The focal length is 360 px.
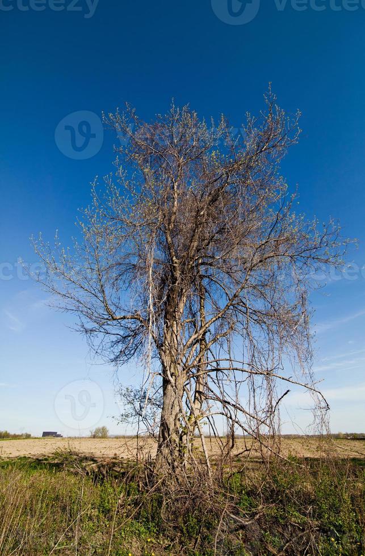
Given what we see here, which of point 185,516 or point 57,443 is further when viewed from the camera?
point 57,443

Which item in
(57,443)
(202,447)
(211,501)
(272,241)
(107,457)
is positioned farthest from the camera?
(57,443)

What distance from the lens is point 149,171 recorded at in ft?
23.1

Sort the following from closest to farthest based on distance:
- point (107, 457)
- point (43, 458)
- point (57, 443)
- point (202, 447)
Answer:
point (202, 447), point (107, 457), point (43, 458), point (57, 443)

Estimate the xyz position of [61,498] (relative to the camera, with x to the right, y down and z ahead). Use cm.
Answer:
(-196, 356, 574)

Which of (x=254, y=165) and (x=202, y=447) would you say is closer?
(x=202, y=447)

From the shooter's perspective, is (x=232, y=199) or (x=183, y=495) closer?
(x=183, y=495)

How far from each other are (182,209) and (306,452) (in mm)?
8773

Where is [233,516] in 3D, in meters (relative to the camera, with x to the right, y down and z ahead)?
(0.63, 2.99, 4.47)

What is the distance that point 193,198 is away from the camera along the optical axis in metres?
6.87

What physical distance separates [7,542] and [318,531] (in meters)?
3.96

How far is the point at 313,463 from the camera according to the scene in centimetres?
845

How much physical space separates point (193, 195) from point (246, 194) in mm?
1010

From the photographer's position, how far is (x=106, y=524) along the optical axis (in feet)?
16.0

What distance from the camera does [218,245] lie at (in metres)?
7.14

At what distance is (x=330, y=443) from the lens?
200 inches

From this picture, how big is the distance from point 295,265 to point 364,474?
4.65m

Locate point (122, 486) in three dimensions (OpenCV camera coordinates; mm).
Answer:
(-1122, 3889, 6629)

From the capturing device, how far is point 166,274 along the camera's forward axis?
7.26m

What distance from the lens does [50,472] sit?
26.7 feet

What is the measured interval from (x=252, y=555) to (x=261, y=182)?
19.3 feet

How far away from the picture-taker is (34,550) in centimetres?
406

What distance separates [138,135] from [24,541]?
7.09 m
